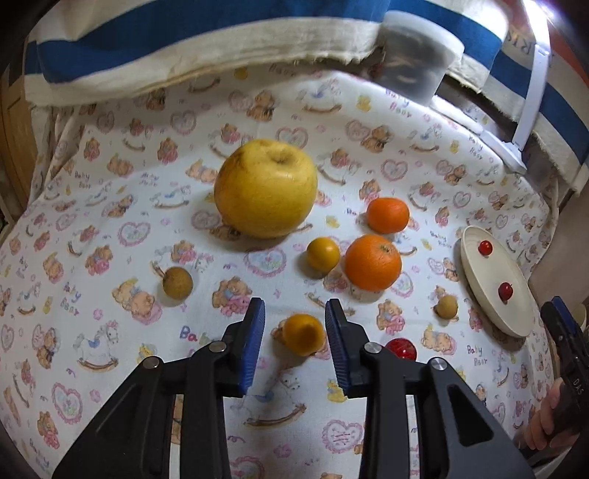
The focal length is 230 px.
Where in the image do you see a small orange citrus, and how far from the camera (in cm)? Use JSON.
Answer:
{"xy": [304, 333], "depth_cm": 13.3}

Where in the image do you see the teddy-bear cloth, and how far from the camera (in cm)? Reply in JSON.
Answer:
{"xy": [110, 228], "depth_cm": 17.3}

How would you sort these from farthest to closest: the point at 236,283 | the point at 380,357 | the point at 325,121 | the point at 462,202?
the point at 462,202 > the point at 325,121 > the point at 236,283 > the point at 380,357

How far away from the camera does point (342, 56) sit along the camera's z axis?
15.7 cm

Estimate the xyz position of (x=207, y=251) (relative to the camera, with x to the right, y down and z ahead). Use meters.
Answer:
(-0.073, 0.005, 0.184)

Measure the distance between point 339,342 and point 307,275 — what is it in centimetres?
11.3

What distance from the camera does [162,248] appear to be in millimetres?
175

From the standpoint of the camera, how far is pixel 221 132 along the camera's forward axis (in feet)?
0.753

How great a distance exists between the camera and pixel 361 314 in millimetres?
175

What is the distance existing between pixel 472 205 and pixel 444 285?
0.167m

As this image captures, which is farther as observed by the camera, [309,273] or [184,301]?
[309,273]

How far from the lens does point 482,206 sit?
27.2 cm

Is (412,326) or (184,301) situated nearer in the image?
(184,301)

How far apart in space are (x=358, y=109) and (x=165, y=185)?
232 millimetres

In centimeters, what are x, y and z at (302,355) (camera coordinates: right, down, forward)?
(0.6, 7.1, 13.6)

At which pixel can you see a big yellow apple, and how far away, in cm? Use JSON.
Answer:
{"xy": [265, 188], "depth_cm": 15.9}

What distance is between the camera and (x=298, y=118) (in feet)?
0.712

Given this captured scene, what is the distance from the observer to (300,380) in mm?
133

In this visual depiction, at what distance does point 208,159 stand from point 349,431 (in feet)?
0.995

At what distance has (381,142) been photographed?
0.229 meters
